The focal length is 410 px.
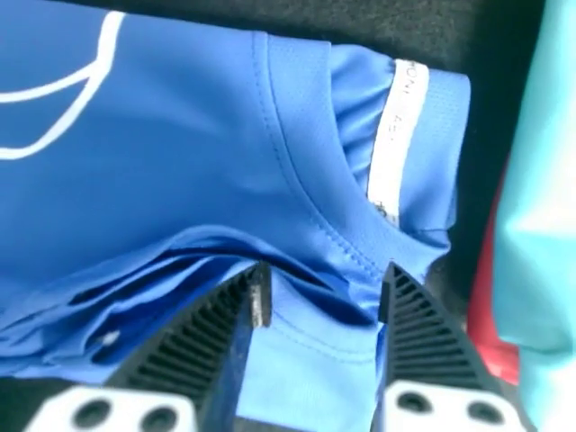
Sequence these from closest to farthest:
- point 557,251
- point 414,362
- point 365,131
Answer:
point 414,362
point 557,251
point 365,131

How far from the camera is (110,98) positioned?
0.477 feet

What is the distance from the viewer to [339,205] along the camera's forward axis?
0.482 ft

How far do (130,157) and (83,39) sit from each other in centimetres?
4.1

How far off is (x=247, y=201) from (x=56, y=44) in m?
0.084

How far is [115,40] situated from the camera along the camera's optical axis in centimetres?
13.7

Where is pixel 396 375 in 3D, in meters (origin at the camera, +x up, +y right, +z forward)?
(-0.034, 0.023, 0.084)

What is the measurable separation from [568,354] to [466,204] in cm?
6.6

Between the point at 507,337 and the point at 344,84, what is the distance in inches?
3.68

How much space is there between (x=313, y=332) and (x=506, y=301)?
0.214 feet

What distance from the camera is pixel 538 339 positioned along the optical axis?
11.3 cm

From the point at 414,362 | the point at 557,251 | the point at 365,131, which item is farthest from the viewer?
the point at 365,131

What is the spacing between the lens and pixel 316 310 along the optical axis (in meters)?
0.150

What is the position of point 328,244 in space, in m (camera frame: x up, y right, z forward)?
(-0.012, 0.016, 0.146)

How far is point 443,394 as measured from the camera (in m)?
0.077

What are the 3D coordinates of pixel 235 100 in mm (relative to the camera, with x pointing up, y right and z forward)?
(38, -17, 142)

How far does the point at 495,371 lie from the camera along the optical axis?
146 millimetres

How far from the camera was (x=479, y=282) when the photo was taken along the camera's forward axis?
15.3cm

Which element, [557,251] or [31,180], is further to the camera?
[31,180]

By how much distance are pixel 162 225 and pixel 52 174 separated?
45mm

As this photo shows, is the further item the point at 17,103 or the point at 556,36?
the point at 17,103

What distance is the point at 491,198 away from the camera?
0.156 meters

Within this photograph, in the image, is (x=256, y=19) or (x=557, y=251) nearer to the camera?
(x=557, y=251)
